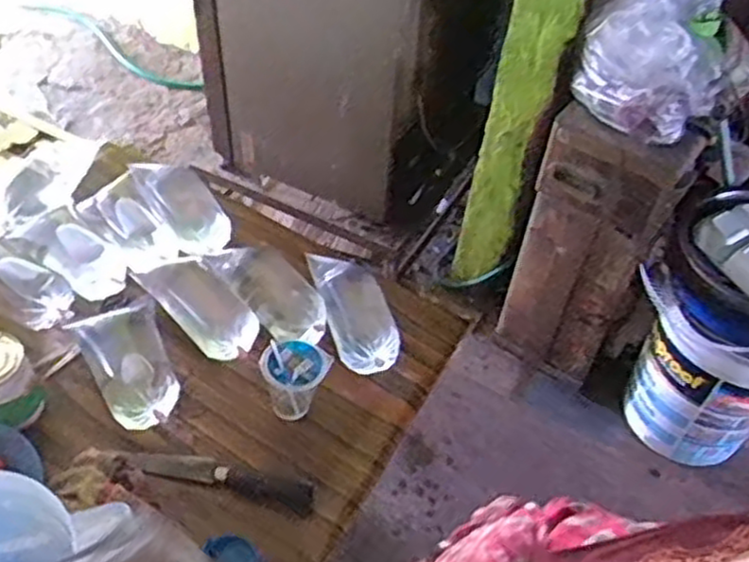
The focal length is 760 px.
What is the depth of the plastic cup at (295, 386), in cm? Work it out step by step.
Edges: (295, 340), (295, 421)
Real size ≈ 9.6 cm
Size in pixels = 421 − 340 = 81 px
Depth = focal length × real size / size in pixels = 760 × 9.6 / 81 = 90.1 cm
